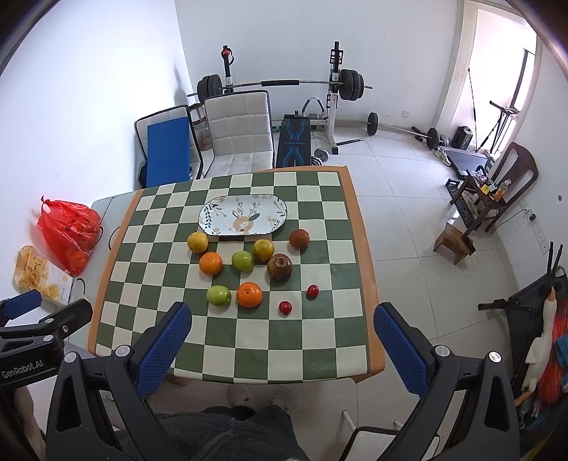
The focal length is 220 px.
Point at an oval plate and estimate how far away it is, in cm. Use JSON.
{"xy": [259, 213], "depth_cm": 68.1}
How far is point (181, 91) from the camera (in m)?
1.627
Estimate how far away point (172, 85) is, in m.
1.432
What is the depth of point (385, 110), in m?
2.105
